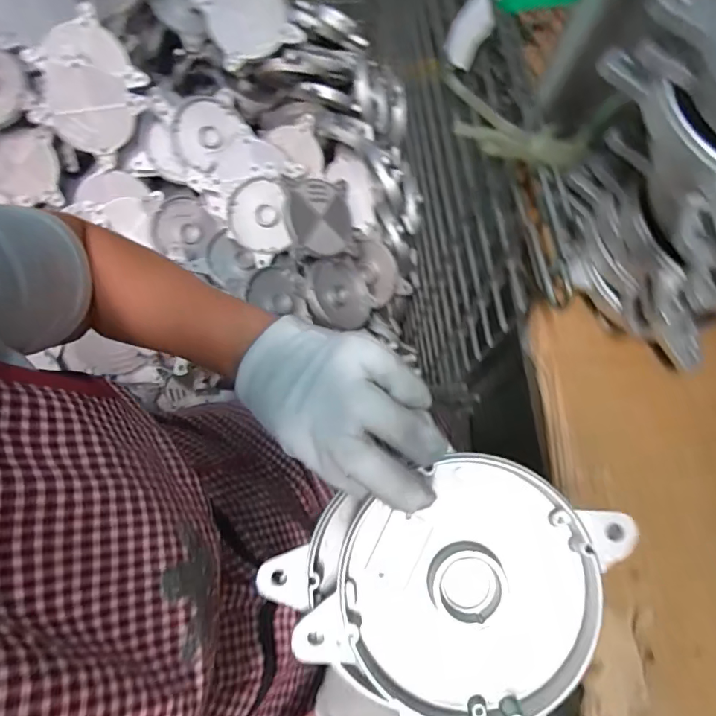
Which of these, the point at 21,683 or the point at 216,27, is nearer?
the point at 21,683

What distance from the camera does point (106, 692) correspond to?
198 mm

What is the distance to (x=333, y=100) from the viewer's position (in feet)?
3.050

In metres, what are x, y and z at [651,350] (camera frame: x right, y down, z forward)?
(0.263, -0.006, 0.427)

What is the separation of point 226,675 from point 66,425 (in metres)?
0.224

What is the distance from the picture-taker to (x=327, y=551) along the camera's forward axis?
11.69 inches

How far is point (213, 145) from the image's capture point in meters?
0.915

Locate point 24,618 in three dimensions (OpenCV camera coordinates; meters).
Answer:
(-0.141, 0.110, 0.202)

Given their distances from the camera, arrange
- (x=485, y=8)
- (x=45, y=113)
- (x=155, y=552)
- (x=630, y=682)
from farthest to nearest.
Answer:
(x=45, y=113) → (x=485, y=8) → (x=630, y=682) → (x=155, y=552)

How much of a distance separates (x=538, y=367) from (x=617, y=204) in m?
0.145

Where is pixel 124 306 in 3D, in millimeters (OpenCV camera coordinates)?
(-172, -38, 352)

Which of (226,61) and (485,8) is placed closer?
(485,8)

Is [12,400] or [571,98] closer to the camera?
[12,400]

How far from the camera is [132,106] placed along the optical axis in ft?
2.722

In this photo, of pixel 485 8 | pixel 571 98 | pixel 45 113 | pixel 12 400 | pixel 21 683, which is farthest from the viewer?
pixel 45 113

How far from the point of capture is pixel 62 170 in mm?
890

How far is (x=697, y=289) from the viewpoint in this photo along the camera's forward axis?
0.323 metres

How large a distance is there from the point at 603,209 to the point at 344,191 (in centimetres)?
61.3

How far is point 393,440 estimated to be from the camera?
0.246 m

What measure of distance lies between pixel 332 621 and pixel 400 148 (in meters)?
0.847

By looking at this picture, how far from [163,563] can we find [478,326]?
436mm

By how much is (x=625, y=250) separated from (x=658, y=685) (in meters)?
0.323

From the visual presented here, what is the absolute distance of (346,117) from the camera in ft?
3.087
